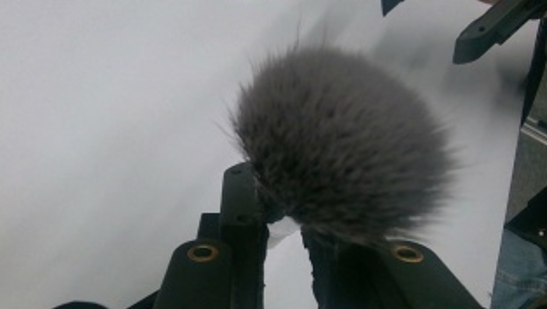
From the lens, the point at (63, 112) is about 24.2 cm away.
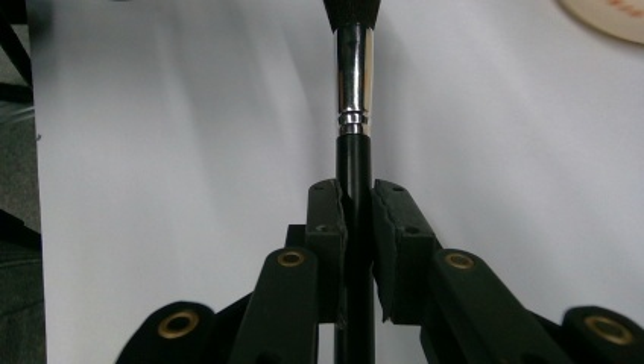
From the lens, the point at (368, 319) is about 8.6 cm away.
